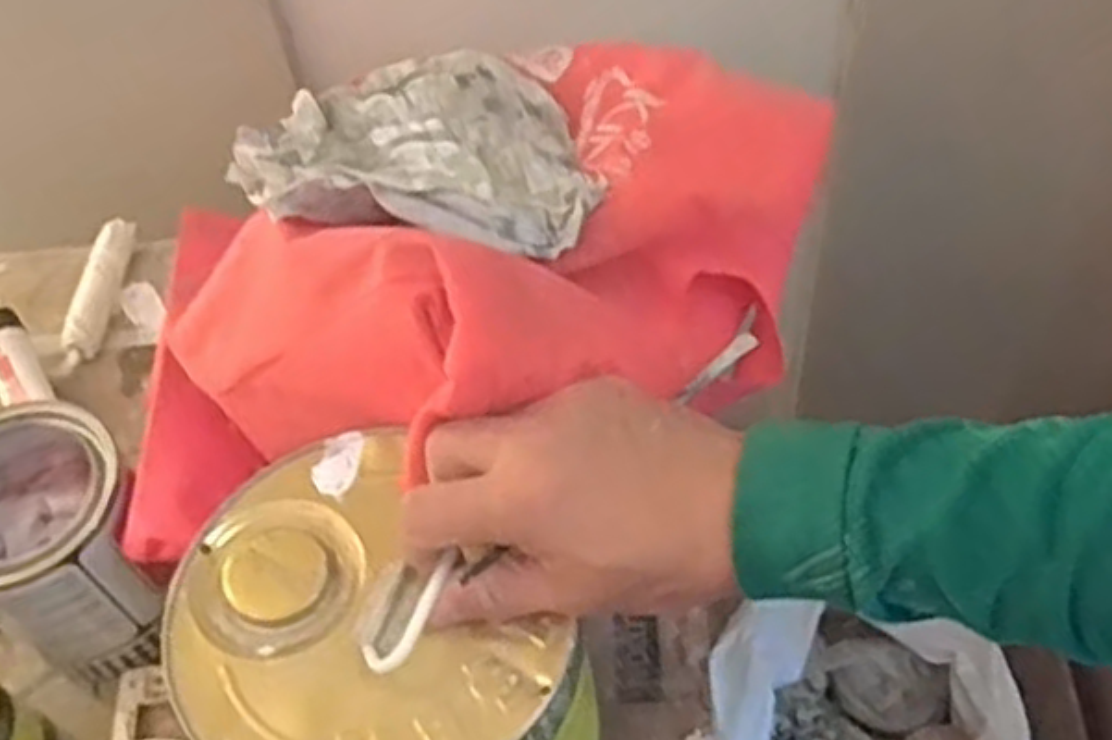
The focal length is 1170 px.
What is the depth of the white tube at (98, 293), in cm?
81.7
